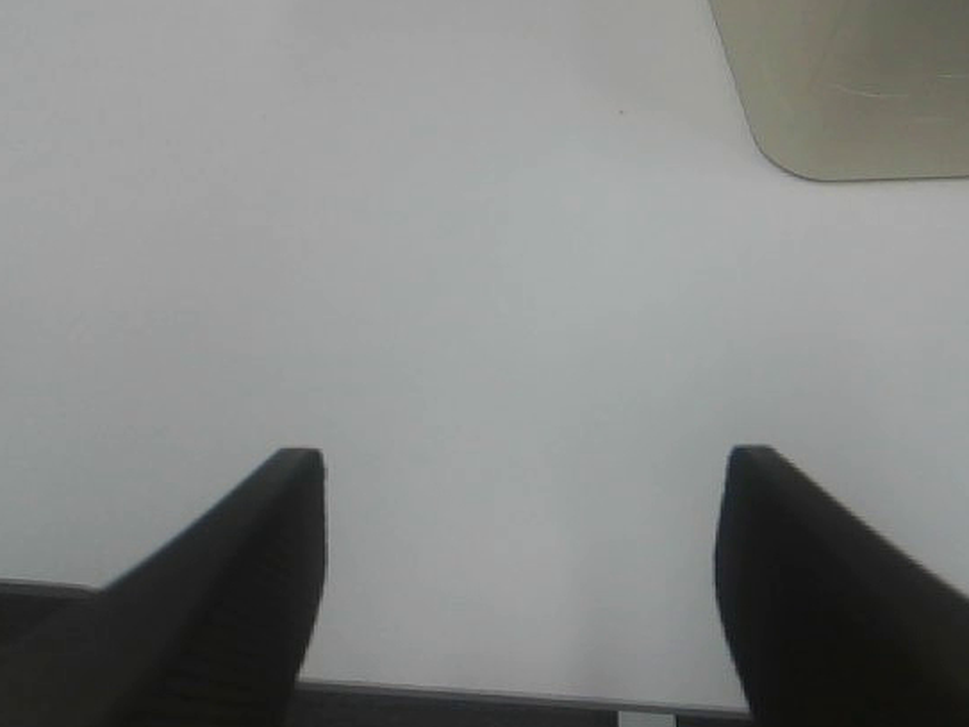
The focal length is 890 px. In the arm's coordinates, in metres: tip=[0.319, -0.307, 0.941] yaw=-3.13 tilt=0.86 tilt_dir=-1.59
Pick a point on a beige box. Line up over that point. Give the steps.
Beige box: pixel (916, 27)
Spot straight below the gripper: (492, 665)
Offset right in the picture ≈ 0.160 m
Offset up in the picture ≈ 0.217 m
Picture right, in the arm's axes = (cos(yaw), sin(yaw)) = (cos(-3.13), sin(-3.13)) = (-1.000, -0.012)
Picture up, in the arm's axes = (-sin(yaw), cos(yaw)) = (0.012, -1.000)
Move = offset right * picture right + offset up * picture up = 0.160 * (-1.000, -0.012) + 0.217 * (0.012, -1.000) = (-0.157, -0.219) m
New position = tip + move = (0.319, -0.307) + (-0.157, -0.219) = (0.162, -0.526) m
Distance to move = sqrt((-0.157)^2 + (-0.219)^2) = 0.269 m
Already lined up (within 0.02 m)? 0.269 >= 0.02, so no
